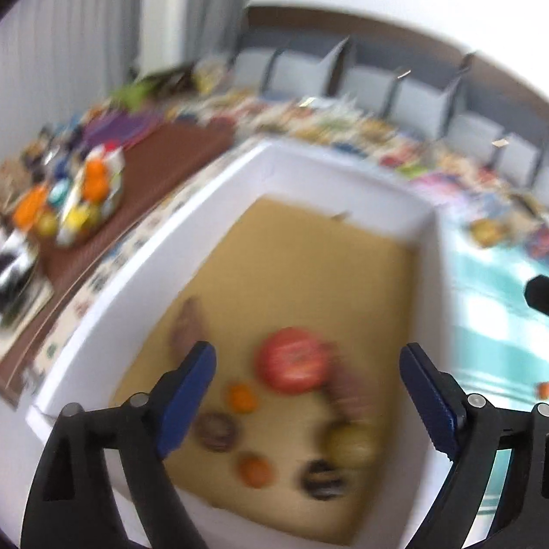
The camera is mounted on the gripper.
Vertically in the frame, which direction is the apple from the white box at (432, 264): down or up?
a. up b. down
b
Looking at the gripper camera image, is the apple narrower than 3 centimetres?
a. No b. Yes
a
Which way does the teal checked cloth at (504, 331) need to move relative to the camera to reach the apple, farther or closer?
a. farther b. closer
b
